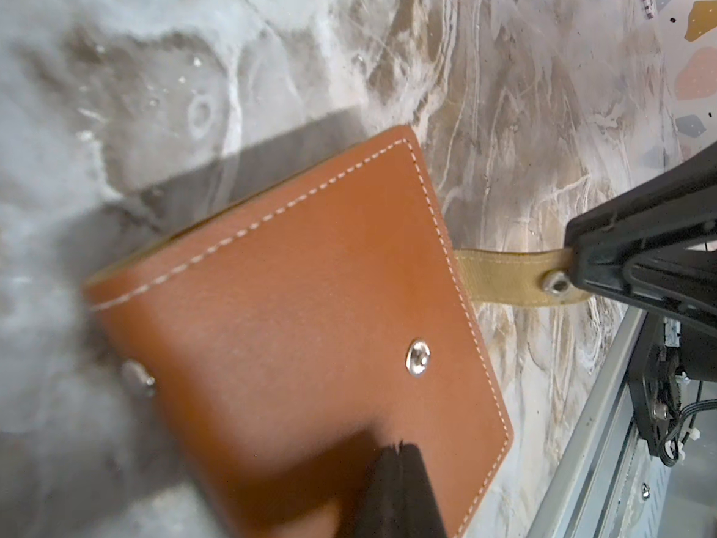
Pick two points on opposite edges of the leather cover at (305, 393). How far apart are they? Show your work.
Physical span ≈ 7.8 cm
Opposite edges: (186, 452), (471, 313)
Apparent span = sqrt((471 - 186)^2 + (452 - 313)^2) = 317 px
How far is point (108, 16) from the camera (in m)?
0.076
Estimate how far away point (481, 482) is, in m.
0.121
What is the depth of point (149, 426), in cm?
7.5
